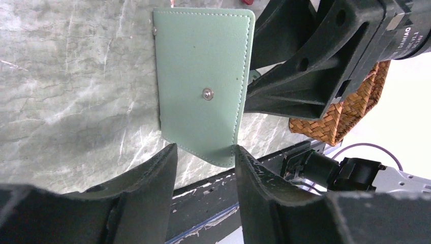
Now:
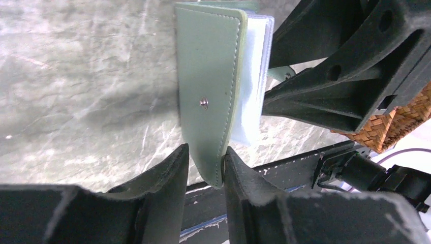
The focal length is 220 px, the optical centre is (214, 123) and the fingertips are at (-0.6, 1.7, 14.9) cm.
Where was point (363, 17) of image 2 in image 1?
[316, 22]
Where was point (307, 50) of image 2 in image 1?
[270, 54]
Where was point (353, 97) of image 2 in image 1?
[316, 87]
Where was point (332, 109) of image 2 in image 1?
[300, 99]
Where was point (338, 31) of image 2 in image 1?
[294, 38]
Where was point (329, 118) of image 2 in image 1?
[297, 109]
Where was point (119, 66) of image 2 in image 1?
[96, 68]
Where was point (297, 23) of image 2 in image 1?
[262, 30]
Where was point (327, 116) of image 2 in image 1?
[295, 108]
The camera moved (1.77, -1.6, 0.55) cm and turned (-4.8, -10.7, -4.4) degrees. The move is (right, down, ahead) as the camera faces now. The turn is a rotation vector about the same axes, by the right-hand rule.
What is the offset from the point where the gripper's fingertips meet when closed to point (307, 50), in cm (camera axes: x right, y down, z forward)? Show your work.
In image 1: (270, 54)
Lens distortion: small
Without the rotation = (270, 54) rotated by (4.8, 10.7, 4.4) degrees = (326, 34)
Parallax in x = 326 - 307 = 19 px
Pixels from centre = 326 - 214 = 112 px
Depth = (focal length * move right - pixels from centre * move ahead) / parallax = (220 * 1.77 - 112 * 0.55) / 19 = (389.4 - 61.6) / 19 = 327.8 / 19 = 17.3 cm
Right of the camera = (x - centre x) * depth / focal length = (307 - 214) * 17.3 / 220 = 7.3 cm
Down from the camera = (y - centre y) * depth / focal length = (50 - 123) * 17.3 / 220 = -5.7 cm
From the fingertips = (right, down, depth) - fingertips = (7.3, -5.7, 17.3) - (-0.6, 1.7, 14.9) = (7.9, -7.4, 2.4) cm
If I closed now, would that point be between the fingertips? no
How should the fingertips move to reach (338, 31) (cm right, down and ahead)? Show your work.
In image 1: (294, 38)
Lens distortion: small
Without the rotation = (294, 38) rotated by (4.8, 10.7, 4.4) degrees = (357, 15)
Parallax in x = 357 - 338 = 19 px
Pixels from centre = 357 - 214 = 143 px
Depth = (focal length * move right - pixels from centre * move ahead) / parallax = (220 * 1.77 - 143 * 0.55) / 19 = (389.4 - 78.65) / 19 = 310.75 / 19 = 16.4 cm
Right of the camera = (x - centre x) * depth / focal length = (338 - 214) * 16.4 / 220 = 9.2 cm
Down from the camera = (y - centre y) * depth / focal length = (31 - 123) * 16.4 / 220 = -6.9 cm
From the fingertips = (right, down, depth) - fingertips = (9.2, -6.9, 16.4) - (-0.6, 1.7, 14.9) = (9.8, -8.6, 1.5) cm
If I closed now, would that point be between the fingertips? no
